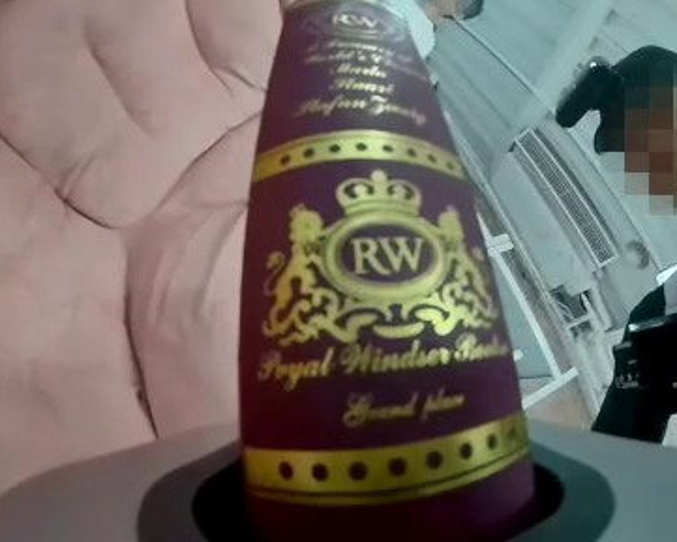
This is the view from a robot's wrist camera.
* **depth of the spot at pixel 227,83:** 0.41 meters.
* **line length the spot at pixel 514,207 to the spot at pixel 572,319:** 1.21 meters.
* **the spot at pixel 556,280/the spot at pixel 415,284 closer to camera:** The spot at pixel 415,284.
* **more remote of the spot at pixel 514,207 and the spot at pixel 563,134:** The spot at pixel 514,207.
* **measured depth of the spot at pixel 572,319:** 1.97 meters.
